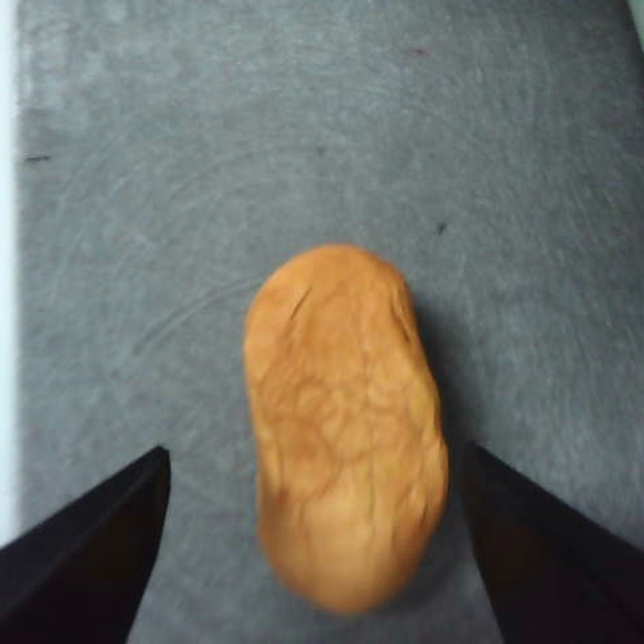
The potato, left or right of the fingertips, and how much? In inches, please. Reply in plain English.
To be in line with the potato, the fingertips should slide 0.2 in to the right.
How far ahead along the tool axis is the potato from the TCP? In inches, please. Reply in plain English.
Measured along the approach axis, the fingertips are short of the potato by 1.0 in.
